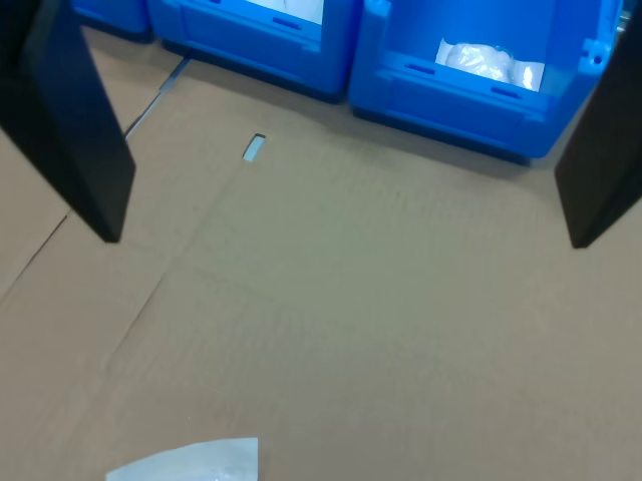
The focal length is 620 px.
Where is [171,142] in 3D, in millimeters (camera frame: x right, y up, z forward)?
(-107, 67, 434)

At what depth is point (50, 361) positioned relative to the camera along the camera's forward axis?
33.2 cm

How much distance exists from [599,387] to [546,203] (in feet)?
0.451

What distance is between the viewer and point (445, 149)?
0.464 m

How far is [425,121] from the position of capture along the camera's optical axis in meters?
0.447

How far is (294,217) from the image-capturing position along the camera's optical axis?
1.340 ft

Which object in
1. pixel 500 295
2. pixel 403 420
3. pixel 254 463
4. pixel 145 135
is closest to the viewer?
pixel 254 463

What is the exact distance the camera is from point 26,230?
37.7 cm

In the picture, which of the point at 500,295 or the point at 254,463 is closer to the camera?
the point at 254,463

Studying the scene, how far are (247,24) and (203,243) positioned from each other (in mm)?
160

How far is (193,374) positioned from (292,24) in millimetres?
248

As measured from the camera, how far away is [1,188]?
1.287ft

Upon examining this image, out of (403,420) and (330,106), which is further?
(330,106)

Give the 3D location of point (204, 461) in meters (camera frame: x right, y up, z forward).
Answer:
(-0.057, -0.106, 0.297)

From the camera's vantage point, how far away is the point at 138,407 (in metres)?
0.323

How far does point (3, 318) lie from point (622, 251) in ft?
1.279

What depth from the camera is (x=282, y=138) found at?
45.0cm

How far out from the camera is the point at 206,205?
1.330 feet

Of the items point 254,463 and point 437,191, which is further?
point 437,191

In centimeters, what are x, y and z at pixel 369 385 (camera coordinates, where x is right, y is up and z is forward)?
(2.6, -8.2, 34.6)

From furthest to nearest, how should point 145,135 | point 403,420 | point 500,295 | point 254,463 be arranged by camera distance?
point 145,135 → point 500,295 → point 403,420 → point 254,463

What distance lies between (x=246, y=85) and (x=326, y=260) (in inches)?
6.65

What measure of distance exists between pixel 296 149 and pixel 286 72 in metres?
0.062
